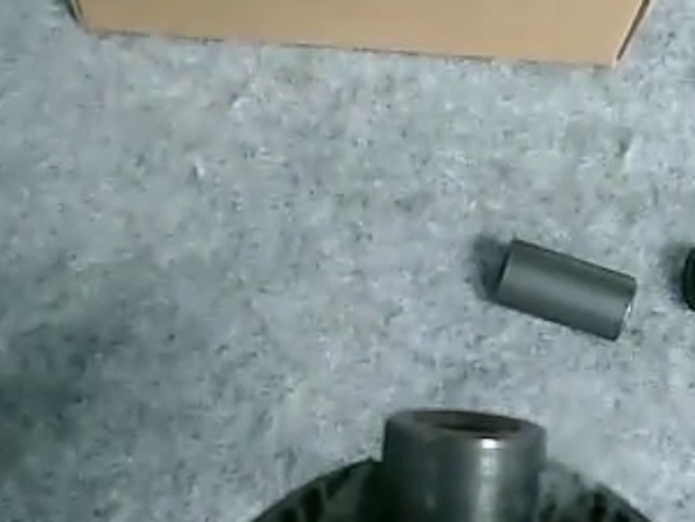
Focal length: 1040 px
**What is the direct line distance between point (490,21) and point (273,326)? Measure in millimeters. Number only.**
103

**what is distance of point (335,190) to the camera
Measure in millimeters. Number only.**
282

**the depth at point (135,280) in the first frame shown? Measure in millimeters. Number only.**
267

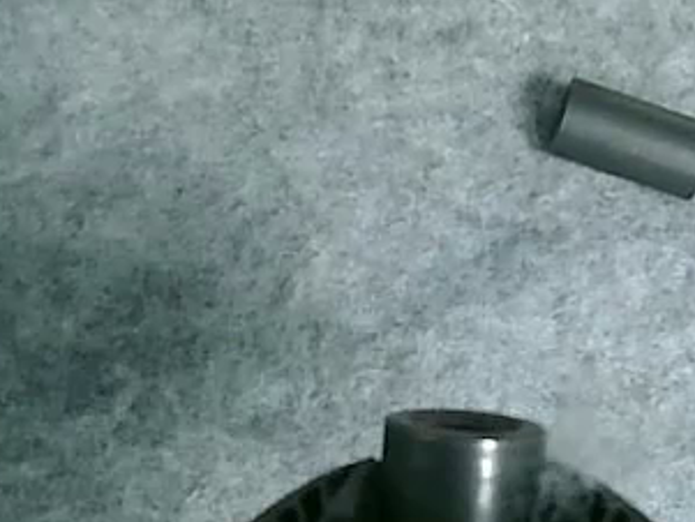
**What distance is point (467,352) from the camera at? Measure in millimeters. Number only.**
220

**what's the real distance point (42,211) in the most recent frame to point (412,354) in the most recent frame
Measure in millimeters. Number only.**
81

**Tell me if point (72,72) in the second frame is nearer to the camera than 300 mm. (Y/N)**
Y.

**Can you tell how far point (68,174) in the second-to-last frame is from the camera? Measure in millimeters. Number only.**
278

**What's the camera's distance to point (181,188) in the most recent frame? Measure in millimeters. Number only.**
229

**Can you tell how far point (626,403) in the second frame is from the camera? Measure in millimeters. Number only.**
218

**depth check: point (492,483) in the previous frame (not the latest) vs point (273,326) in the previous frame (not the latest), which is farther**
point (273,326) in the previous frame (not the latest)

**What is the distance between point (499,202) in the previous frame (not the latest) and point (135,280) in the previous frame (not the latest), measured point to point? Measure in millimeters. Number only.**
97

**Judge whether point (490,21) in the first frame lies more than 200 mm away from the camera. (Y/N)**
Y.

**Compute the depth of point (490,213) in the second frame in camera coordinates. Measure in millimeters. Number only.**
229

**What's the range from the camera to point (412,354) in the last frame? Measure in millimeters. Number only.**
220

